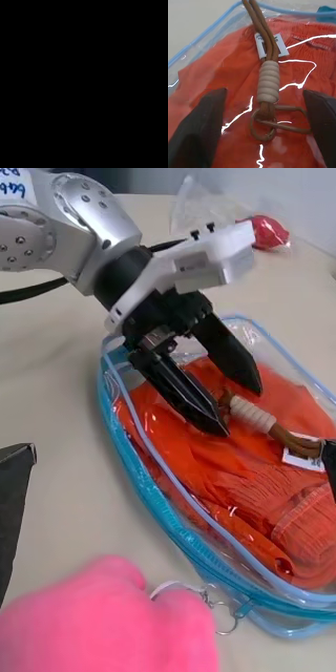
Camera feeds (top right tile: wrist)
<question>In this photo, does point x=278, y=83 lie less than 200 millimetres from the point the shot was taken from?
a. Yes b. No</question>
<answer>a.</answer>
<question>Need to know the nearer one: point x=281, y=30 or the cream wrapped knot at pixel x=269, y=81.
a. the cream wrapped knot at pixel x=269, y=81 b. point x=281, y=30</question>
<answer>a.</answer>
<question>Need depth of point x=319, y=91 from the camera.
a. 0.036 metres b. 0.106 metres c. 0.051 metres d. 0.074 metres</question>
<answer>b.</answer>
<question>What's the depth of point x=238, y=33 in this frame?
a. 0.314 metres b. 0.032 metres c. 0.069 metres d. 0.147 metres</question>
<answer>d.</answer>
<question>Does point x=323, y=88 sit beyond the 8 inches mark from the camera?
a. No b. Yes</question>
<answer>a.</answer>
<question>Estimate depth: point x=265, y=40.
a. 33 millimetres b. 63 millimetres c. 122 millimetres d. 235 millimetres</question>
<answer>c.</answer>
